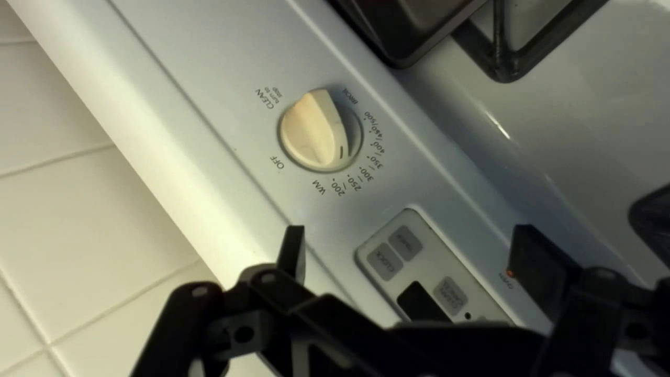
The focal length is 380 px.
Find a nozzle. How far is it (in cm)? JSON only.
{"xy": [312, 130], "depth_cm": 22.7}
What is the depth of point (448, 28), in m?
0.283
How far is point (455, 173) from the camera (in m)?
0.257
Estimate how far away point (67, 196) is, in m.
0.258
